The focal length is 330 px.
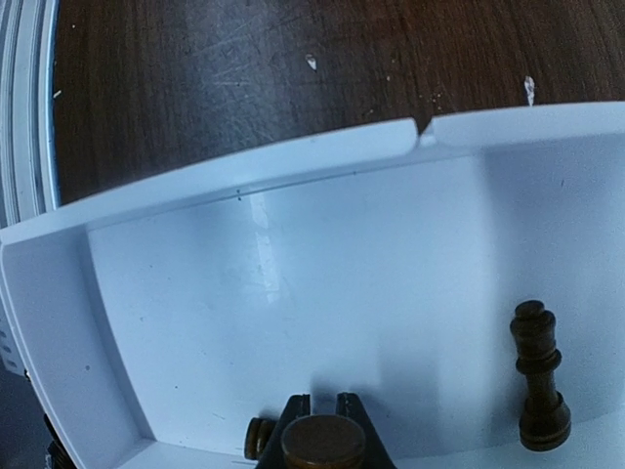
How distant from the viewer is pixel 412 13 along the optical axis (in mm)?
79

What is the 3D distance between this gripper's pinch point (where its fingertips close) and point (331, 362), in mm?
16

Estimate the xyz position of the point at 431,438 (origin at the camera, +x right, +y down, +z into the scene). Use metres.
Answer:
(0.038, 0.069, 0.092)

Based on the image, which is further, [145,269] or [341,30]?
[145,269]

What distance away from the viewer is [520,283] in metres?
0.08

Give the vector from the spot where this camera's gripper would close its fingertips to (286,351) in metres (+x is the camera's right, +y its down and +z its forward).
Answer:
(-0.011, -0.018, 0.005)

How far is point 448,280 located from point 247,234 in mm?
58

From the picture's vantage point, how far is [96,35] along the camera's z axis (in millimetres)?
102

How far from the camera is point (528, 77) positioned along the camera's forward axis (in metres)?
0.07

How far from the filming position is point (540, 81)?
7.5cm

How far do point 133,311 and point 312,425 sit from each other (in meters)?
0.08

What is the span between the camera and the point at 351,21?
0.08m

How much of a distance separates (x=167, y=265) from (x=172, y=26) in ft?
0.28

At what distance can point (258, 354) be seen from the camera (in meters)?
0.10

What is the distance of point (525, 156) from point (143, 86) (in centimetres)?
12.5

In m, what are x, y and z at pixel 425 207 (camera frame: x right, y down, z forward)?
(0.028, -0.006, 0.084)

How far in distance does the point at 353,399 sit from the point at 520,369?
0.05m

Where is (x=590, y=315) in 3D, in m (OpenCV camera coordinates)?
(0.085, 0.026, 0.077)

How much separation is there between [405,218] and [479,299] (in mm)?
31

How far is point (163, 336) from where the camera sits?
0.353ft

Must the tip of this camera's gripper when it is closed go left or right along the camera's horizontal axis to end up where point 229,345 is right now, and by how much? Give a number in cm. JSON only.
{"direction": "left", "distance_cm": 3.1}

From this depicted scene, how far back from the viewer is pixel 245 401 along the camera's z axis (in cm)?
10.4

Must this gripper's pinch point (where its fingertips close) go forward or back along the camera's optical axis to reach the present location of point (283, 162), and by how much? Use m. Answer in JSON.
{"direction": "back", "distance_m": 0.040}

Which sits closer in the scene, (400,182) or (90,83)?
(400,182)

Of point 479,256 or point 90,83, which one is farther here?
point 90,83
